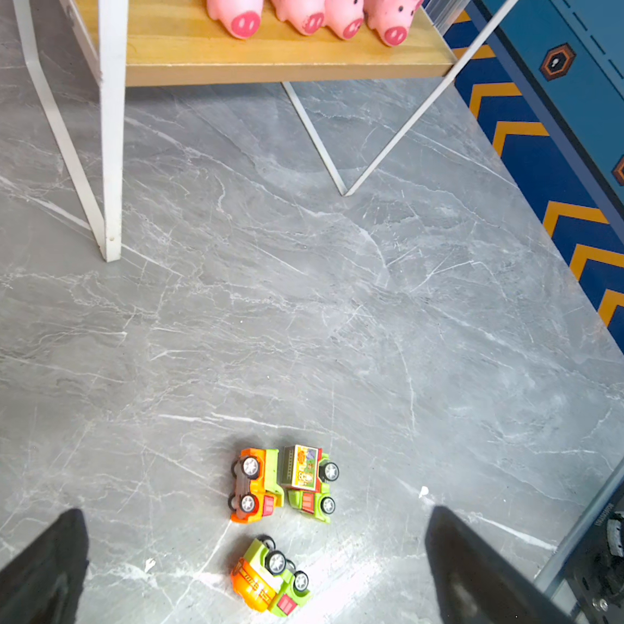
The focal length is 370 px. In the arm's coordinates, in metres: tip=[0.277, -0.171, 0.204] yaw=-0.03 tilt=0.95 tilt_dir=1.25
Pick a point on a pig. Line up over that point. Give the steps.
Pig: at (389, 28)
Going straight down, the gripper lands at: (159, 509)
Gap right in the image: about 0.101 m
Gap up in the image: about 0.285 m
Image right, in the arm's axes = (cos(yaw), sin(yaw)) = (cos(-0.03), sin(-0.03)) = (1.000, -0.030)
Image up, in the arm's axes = (-sin(yaw), cos(yaw)) = (0.030, 1.000)
Move = gap right * image right + gap up * image up = 0.101 * (1.000, -0.030) + 0.285 * (0.030, 1.000) = (0.110, 0.282) m
Target = tip + move = (0.277, -0.171) + (0.110, 0.282) = (0.387, 0.111) m
Distance to move = sqrt(0.110^2 + 0.282^2) = 0.303 m
Lined up before moving (within 0.02 m)? 0.303 >= 0.02, so no
